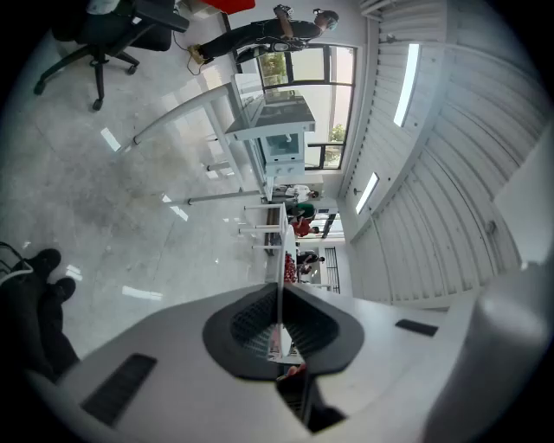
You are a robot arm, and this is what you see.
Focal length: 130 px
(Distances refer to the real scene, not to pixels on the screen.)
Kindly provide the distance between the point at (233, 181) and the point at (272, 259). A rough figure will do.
241cm.
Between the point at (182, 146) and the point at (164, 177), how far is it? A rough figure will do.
34cm.
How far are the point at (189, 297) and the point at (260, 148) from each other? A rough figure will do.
124cm.
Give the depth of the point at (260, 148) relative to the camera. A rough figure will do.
66cm.
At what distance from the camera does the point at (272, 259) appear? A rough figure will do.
347cm.
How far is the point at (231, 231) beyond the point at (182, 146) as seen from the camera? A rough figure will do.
83cm.
